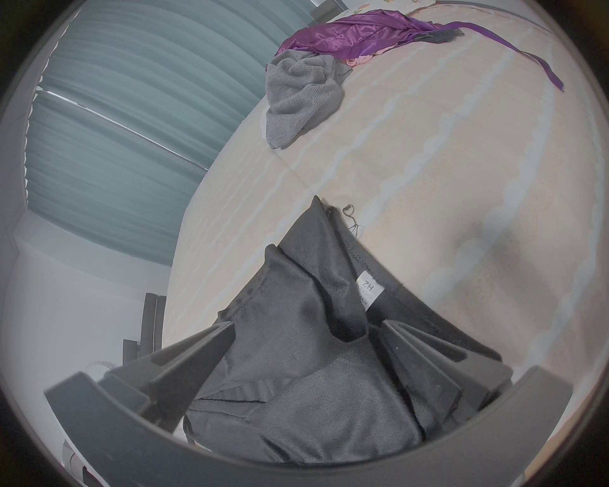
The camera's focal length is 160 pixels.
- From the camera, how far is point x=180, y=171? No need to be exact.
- 1.21 m.
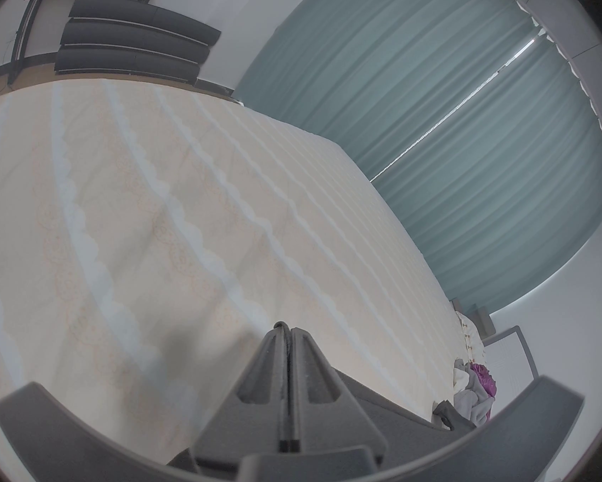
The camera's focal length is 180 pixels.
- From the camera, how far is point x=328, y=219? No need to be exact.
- 0.33 m.
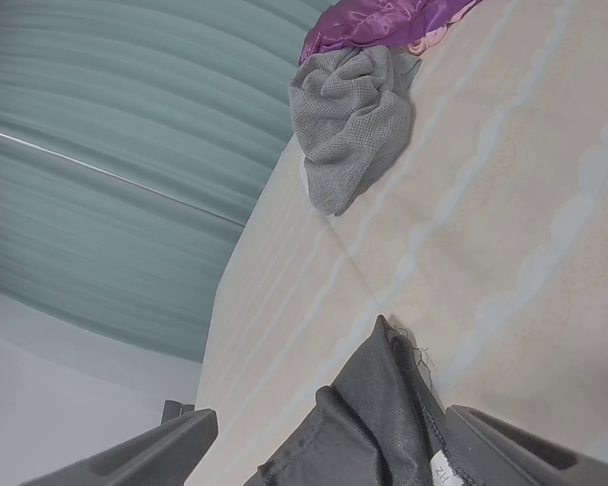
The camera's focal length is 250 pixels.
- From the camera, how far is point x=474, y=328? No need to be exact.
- 0.11 m.
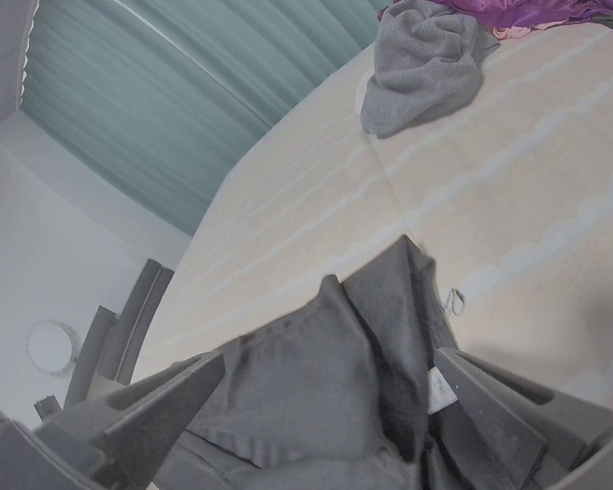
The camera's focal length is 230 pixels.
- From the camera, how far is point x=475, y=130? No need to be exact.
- 0.16 m.
